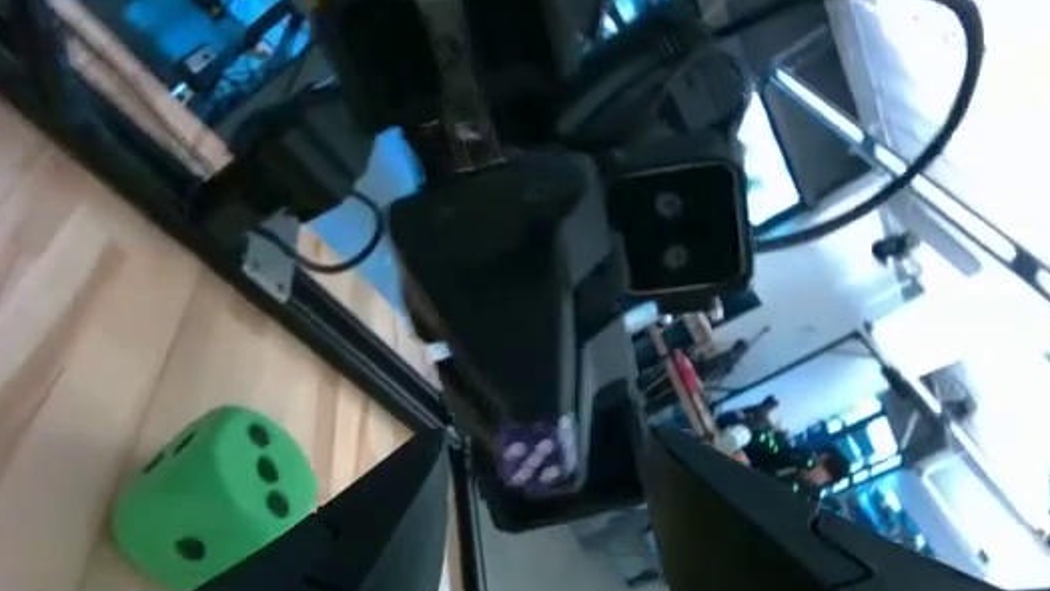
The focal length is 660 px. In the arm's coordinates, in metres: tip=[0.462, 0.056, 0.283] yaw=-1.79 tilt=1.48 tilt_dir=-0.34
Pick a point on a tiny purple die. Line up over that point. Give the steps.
Tiny purple die: at (540, 457)
Spot straight below the gripper: below the picture
Gap right in the picture ≈ 0.008 m
Gap up in the picture ≈ 0.017 m
Picture right, in the arm's axes = (cos(yaw), sin(yaw)) = (cos(-1.79), sin(-1.79)) = (-0.217, -0.976)
Picture up, in the arm's axes = (-sin(yaw), cos(yaw)) = (0.976, -0.217)
Move = gap right × picture right + gap up × picture up = 0.008 × (-0.217, -0.976) + 0.017 × (0.976, -0.217) = (0.015, -0.011) m
Target = tip + move = (0.462, 0.056) + (0.015, -0.011) = (0.477, 0.045) m
Length of the move = √(0.015² + (-0.011)²) = 0.019 m
Lined up to begin with (within 0.02 m)? 0.019 < 0.02, so yes
